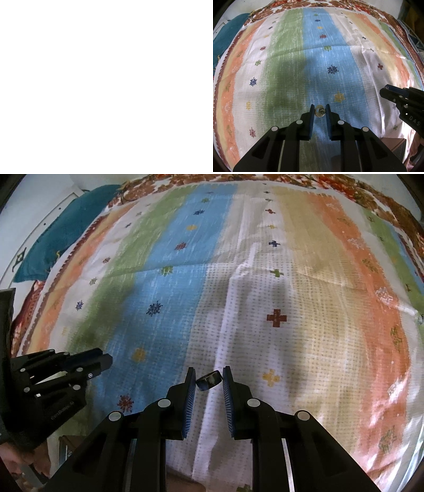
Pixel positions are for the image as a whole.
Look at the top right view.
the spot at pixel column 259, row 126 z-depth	0.110m.
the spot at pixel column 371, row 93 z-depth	0.149m.
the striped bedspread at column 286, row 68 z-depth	0.162m.
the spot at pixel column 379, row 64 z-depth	0.174m.
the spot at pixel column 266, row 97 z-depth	0.135m.
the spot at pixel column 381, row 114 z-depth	0.134m.
